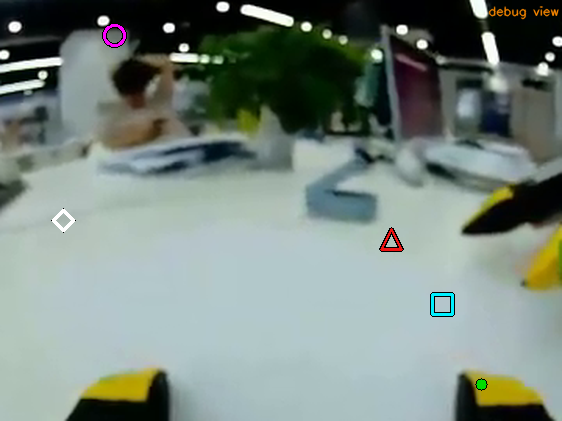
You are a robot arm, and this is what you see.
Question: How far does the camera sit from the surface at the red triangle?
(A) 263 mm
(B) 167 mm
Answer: A

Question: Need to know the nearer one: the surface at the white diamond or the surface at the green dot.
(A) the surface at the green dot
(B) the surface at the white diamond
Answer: A

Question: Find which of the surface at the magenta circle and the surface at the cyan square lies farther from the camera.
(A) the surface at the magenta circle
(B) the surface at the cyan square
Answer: A

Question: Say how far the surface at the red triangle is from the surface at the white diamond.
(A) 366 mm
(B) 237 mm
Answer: A

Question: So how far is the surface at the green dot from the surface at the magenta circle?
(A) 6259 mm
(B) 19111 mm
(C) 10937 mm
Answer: A

